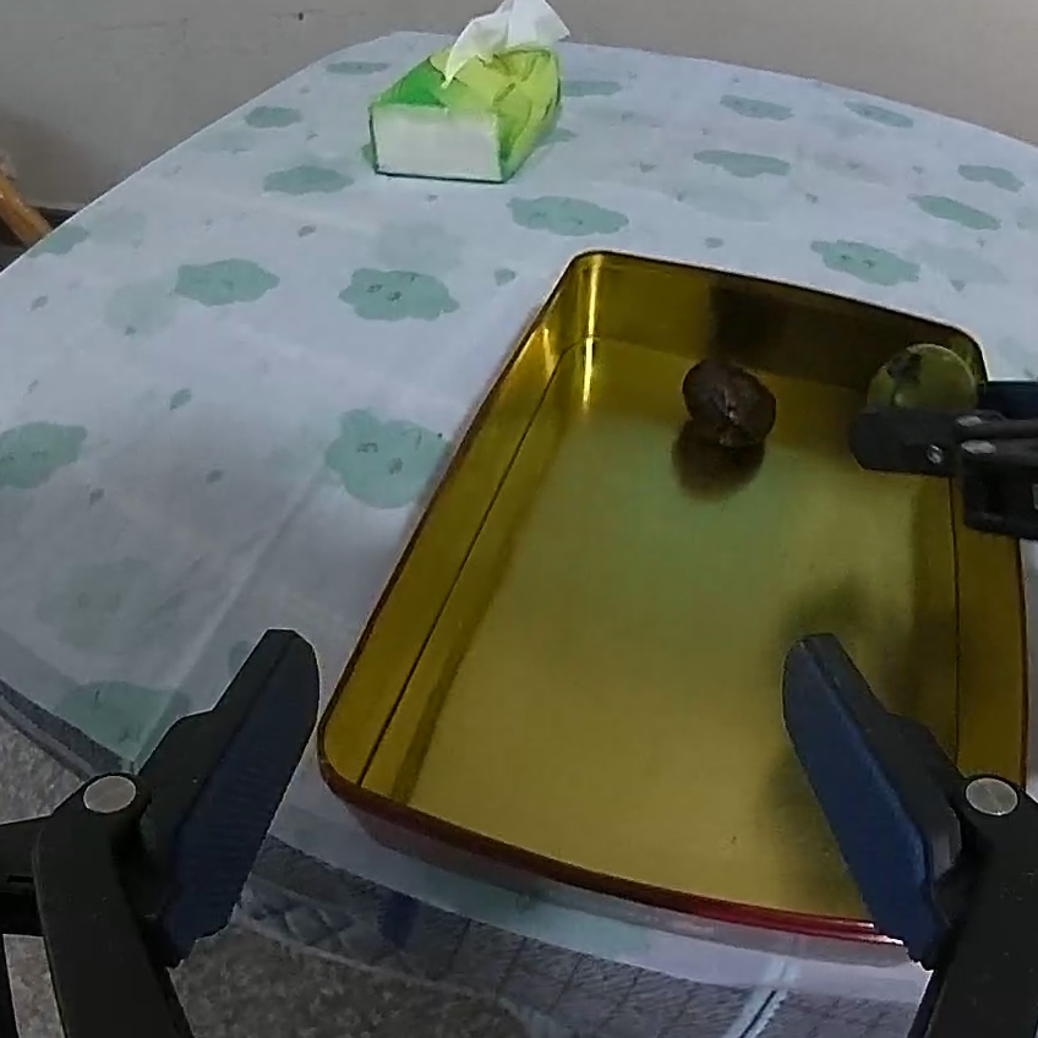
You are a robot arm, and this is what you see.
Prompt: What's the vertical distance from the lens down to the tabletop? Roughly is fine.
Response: 0.21 m

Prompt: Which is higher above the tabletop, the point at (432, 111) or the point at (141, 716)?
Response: the point at (432, 111)

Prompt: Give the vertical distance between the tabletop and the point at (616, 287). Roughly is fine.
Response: 0.04 m

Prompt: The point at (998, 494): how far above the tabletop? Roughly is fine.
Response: 0.11 m

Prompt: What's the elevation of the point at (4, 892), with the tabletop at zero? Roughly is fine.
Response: 0.14 m

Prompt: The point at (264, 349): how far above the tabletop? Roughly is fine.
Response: 0.00 m

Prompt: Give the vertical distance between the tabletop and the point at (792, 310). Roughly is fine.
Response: 0.04 m

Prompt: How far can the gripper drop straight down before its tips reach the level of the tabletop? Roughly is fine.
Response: 0.10 m

